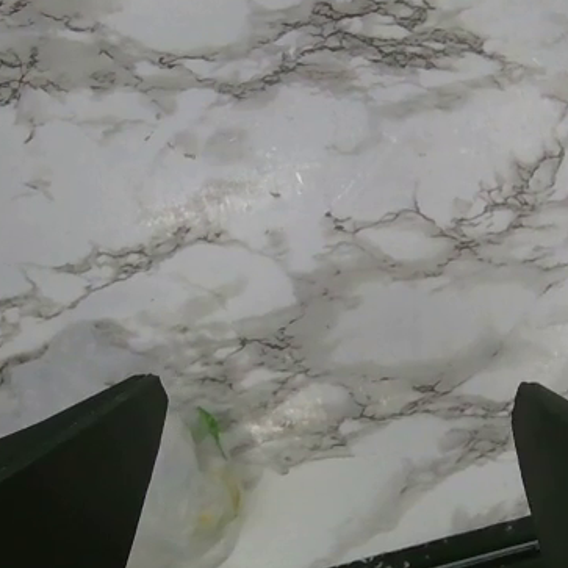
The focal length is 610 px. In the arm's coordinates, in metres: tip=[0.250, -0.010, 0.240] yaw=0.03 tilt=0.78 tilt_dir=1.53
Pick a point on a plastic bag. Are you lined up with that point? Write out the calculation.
Plastic bag: pixel (188, 551)
Spot straight below the gripper: (323, 318)
Offset right in the image ≈ -0.087 m
Offset up in the image ≈ -0.148 m
Image right, in the arm's axes = (cos(yaw), sin(yaw)) = (cos(0.03), sin(0.03)) = (1.000, 0.030)
Image up, in the arm's axes = (-sin(yaw), cos(yaw)) = (-0.030, 1.000)
Move = offset right * image right + offset up * image up = -0.087 * (1.000, 0.030) + (-0.148) * (-0.030, 1.000) = (-0.083, -0.151) m
Target = tip + move = (0.250, -0.010) + (-0.083, -0.151) = (0.167, -0.161) m
Length of the move = sqrt((-0.083)^2 + (-0.151)^2) = 0.172 m
Lined up (within 0.02 m)? 0.172 >= 0.02, so no
